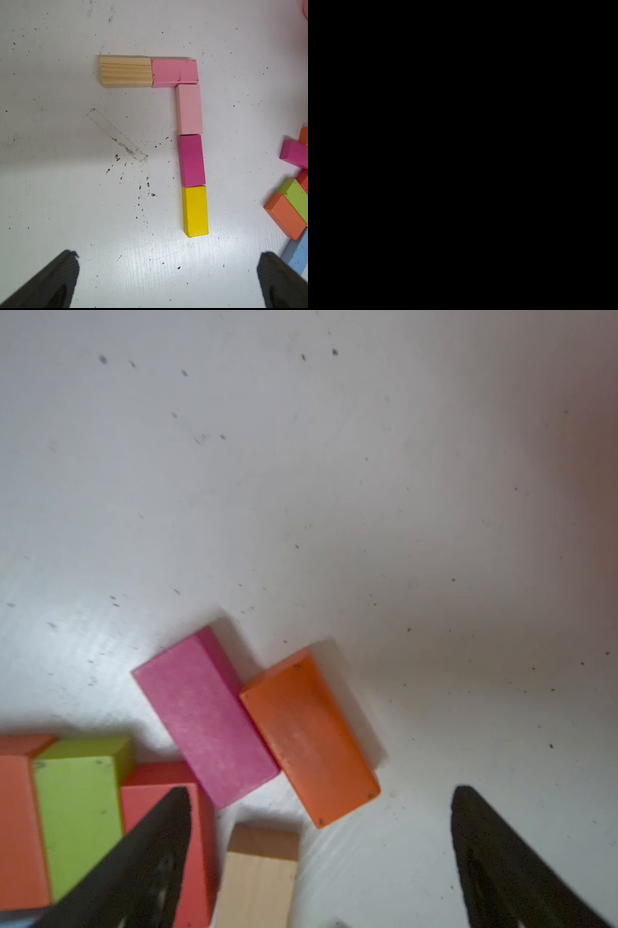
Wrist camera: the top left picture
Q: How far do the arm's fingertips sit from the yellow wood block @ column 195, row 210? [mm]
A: Approximately 145 millimetres.
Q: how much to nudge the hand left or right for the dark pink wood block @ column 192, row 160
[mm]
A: That's 29 millimetres right.
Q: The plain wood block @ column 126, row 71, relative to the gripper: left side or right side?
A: Left, I think.
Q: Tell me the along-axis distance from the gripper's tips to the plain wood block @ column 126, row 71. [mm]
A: Something like 179 millimetres.
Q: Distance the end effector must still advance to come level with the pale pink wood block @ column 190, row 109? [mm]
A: Around 176 millimetres forward.
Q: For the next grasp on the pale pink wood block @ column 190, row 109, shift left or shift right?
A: Going by the photo, right.
